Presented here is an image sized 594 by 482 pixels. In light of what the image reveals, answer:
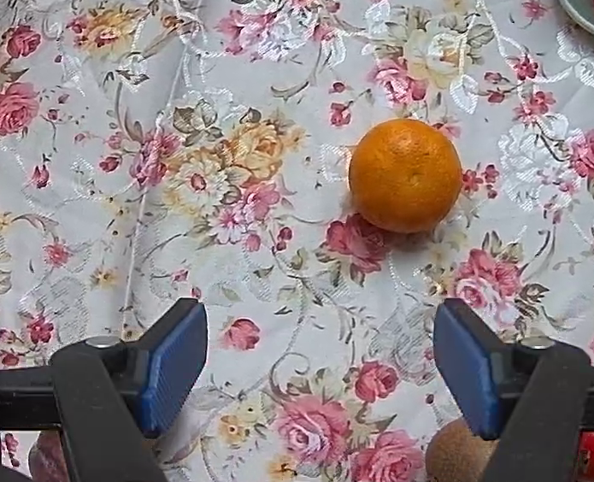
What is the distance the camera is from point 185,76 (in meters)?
0.264

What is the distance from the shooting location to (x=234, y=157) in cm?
26.1

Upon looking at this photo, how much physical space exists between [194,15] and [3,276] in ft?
0.464

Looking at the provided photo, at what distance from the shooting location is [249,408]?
0.805 feet

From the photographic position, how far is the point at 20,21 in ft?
0.880

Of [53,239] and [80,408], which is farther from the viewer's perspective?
[53,239]

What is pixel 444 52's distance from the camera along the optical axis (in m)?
0.268

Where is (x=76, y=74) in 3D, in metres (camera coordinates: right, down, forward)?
(-0.100, -0.072, 0.267)

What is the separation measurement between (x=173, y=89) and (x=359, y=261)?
0.347ft

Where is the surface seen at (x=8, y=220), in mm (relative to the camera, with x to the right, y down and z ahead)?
(-125, -6, 257)

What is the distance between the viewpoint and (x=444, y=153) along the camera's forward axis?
0.228 metres

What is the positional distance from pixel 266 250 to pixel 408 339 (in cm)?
6.6

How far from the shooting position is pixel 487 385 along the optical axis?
102 mm

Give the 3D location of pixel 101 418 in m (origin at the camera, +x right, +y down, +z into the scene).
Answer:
(-0.026, 0.024, 0.081)

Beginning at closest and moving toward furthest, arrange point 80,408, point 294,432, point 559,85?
1. point 80,408
2. point 294,432
3. point 559,85

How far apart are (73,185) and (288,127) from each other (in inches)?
3.74

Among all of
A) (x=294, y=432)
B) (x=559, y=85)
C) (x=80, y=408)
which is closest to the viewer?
(x=80, y=408)

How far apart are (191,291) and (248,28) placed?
11.7 centimetres

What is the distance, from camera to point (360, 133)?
261mm

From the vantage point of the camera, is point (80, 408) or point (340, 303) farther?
point (340, 303)

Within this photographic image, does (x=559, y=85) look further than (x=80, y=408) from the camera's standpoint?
Yes

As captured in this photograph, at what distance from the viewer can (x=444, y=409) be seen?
0.245 m
